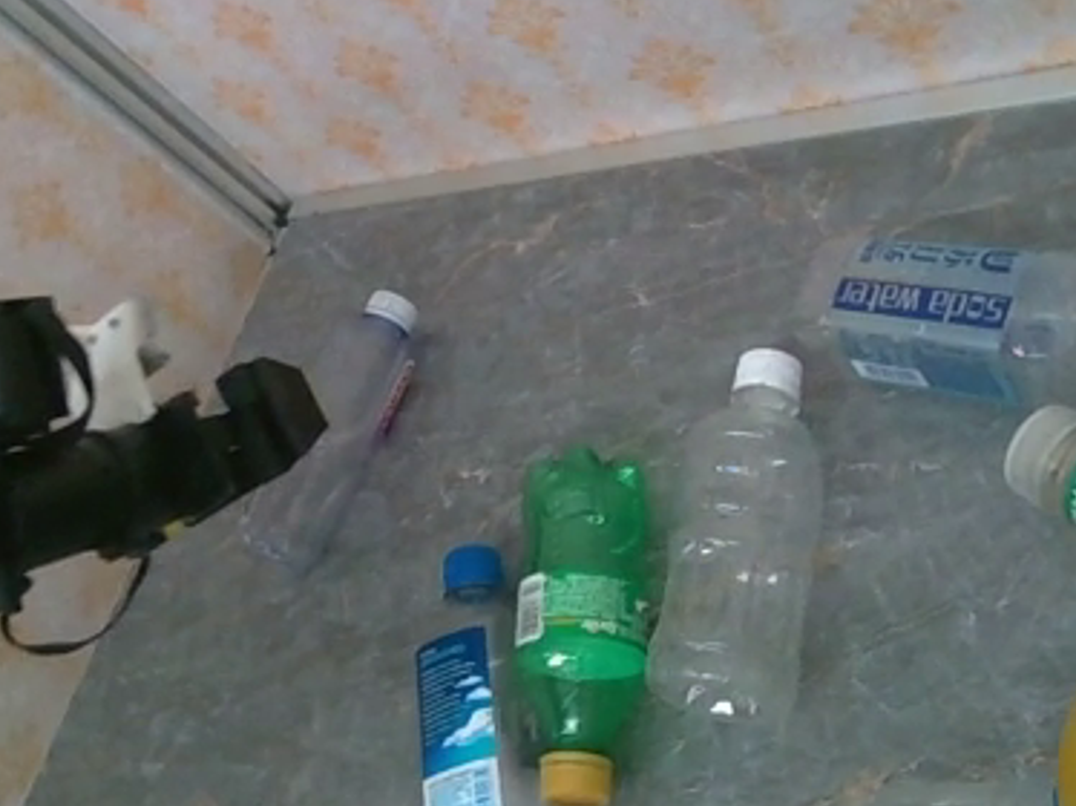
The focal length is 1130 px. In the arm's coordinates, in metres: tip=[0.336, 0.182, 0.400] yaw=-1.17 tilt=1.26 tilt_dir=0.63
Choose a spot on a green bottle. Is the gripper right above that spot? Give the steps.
Green bottle: pixel (576, 585)
Spot straight below the gripper: below the picture
Offset right in the picture ≈ -0.179 m
Offset up in the picture ≈ 0.203 m
Picture right, in the arm's axes = (cos(yaw), sin(yaw)) = (cos(-1.17), sin(-1.17)) = (0.390, -0.921)
Picture up, in the arm's axes = (-sin(yaw), cos(yaw)) = (0.921, 0.390)
Move = offset right · picture right + offset up · picture up = -0.179 · (0.390, -0.921) + 0.203 · (0.921, 0.390) = (0.117, 0.244) m
Goal = tip + move = (0.336, 0.182) + (0.117, 0.244) = (0.453, 0.426) m
Length of the move = √(0.117² + 0.244²) = 0.271 m
Lined up (within 0.02 m)? 0.271 ≥ 0.02, so no
